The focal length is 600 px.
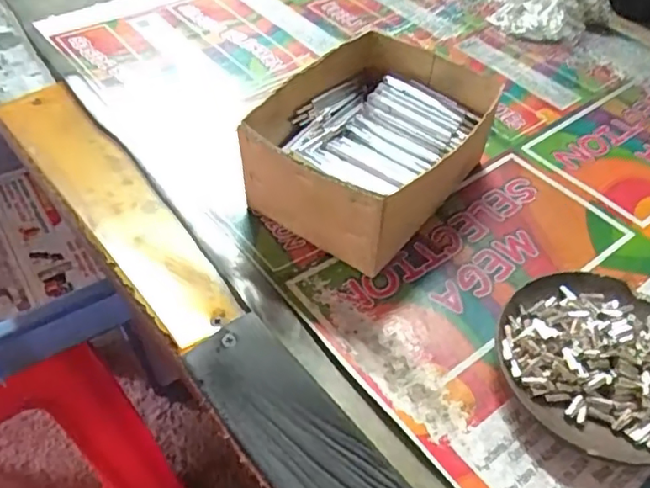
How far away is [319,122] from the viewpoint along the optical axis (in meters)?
0.431

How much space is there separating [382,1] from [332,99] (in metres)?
0.231

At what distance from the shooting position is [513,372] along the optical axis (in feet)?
1.064

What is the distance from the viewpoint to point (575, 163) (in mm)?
464

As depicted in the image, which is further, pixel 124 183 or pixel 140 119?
pixel 140 119

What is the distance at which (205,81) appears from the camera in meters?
0.535

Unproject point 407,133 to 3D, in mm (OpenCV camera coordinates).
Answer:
(58, -78, 429)

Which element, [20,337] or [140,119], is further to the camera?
[140,119]

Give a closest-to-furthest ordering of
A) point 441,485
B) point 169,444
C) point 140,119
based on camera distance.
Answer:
point 441,485 → point 140,119 → point 169,444

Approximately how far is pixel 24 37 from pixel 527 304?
0.507 metres

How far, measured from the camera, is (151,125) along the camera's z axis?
1.887 ft

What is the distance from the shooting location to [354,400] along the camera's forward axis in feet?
1.068

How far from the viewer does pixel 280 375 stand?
0.331 metres

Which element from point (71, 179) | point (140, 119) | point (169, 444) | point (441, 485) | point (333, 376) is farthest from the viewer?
point (169, 444)

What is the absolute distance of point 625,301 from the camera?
357mm

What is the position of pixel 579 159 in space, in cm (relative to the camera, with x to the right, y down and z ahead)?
(19.7, -6.5, 46.8)

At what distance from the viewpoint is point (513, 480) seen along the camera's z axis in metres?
0.300

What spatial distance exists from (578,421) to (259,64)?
39.1 centimetres

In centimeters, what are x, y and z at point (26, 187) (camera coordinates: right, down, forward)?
(-32.0, -6.1, 64.7)

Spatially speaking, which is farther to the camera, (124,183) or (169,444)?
(169,444)

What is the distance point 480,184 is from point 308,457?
0.781ft

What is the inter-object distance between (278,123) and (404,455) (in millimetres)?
227

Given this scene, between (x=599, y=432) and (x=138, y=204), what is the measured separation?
31.4 centimetres
